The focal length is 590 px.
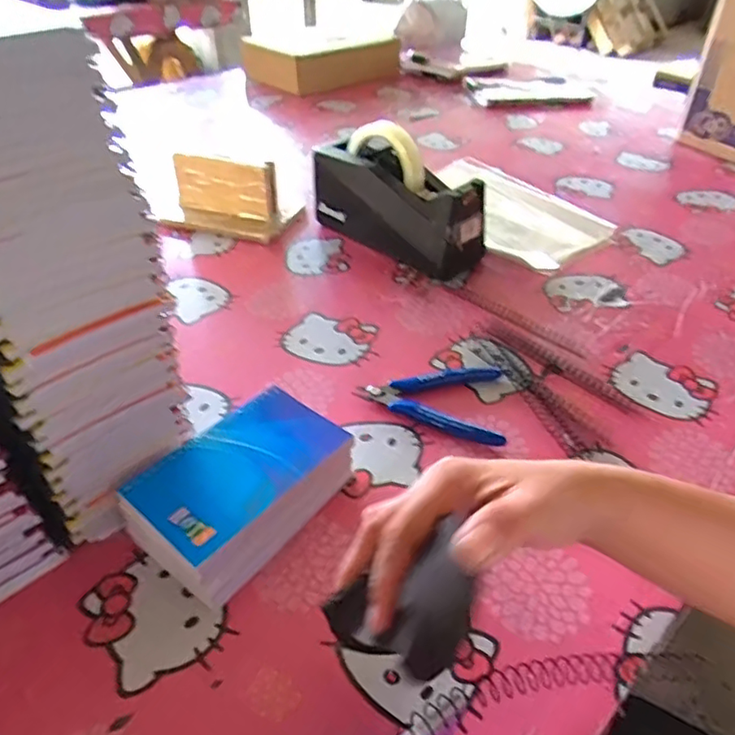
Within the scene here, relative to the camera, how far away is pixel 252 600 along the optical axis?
357 millimetres

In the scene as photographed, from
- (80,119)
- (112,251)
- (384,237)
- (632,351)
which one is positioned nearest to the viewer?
(80,119)

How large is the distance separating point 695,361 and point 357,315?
312 millimetres

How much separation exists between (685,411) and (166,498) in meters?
0.407

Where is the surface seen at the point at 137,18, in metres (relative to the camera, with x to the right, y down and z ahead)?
(-0.766, -1.164, 1.980)

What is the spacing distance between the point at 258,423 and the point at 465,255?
0.344m

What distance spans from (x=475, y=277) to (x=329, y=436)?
32.1cm

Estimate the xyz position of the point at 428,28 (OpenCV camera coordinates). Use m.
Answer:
(0.136, -0.753, 1.318)

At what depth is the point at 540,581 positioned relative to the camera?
0.369 meters

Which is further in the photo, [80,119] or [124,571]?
[124,571]

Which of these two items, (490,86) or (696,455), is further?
(490,86)

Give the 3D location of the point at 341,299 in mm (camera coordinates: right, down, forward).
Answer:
(-26, -69, 600)

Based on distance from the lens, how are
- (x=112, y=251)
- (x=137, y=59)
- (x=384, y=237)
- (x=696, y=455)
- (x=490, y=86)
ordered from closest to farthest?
(x=112, y=251) → (x=696, y=455) → (x=384, y=237) → (x=490, y=86) → (x=137, y=59)

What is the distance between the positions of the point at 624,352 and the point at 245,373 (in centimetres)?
34.2

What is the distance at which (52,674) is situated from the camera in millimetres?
321

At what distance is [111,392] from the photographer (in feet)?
1.145

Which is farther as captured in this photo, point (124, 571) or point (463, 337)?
point (463, 337)

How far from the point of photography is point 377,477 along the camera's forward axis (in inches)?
16.96

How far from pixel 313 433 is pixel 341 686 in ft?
0.505

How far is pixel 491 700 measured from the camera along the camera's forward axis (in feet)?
1.033

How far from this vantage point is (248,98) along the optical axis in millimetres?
1157

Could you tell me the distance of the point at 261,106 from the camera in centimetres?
114.3

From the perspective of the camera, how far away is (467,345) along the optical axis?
0.542 meters
